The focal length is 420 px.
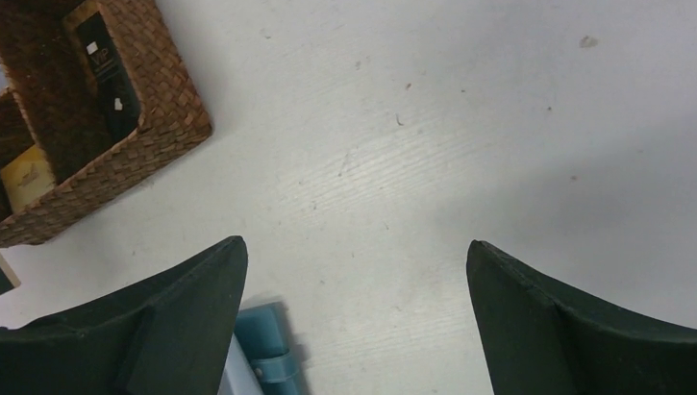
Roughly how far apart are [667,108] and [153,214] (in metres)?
0.442

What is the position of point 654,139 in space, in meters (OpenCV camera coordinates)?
(0.214, -0.040, 0.281)

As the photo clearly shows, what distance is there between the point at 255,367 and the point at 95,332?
1.059ft

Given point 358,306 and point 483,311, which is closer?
point 483,311

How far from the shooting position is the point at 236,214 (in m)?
0.387

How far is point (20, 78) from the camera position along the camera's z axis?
355 millimetres

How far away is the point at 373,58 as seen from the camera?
1.105 feet

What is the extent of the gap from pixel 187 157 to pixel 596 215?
13.81 inches

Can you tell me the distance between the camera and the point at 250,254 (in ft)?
1.265

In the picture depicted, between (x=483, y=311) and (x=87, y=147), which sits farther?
(x=87, y=147)

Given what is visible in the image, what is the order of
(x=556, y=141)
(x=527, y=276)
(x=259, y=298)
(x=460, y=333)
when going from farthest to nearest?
(x=259, y=298)
(x=460, y=333)
(x=556, y=141)
(x=527, y=276)

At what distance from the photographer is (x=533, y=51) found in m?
0.300

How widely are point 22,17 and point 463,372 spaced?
498mm

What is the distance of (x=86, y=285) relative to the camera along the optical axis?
0.450m

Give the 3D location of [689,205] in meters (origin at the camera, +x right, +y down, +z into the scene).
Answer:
(0.236, 0.005, 0.277)

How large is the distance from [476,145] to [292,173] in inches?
6.14

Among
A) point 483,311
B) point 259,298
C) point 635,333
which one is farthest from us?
point 259,298

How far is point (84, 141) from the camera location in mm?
387

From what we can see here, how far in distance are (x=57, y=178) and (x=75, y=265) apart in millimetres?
149

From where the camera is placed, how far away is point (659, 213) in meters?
0.283

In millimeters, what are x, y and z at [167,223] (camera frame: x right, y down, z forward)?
(-176, 25, 411)

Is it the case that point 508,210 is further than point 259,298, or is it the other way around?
point 259,298

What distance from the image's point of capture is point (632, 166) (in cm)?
28.6
